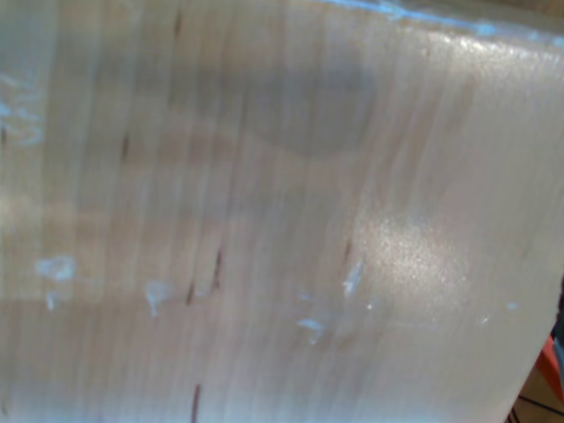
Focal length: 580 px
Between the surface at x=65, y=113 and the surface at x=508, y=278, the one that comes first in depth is the surface at x=65, y=113.
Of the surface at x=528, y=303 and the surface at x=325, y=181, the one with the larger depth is the surface at x=528, y=303.
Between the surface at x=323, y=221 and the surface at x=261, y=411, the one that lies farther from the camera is the surface at x=261, y=411.
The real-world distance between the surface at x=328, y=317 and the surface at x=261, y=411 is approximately 3 cm.
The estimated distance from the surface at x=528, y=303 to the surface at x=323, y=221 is 6 cm.
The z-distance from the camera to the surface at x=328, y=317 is 14 cm.
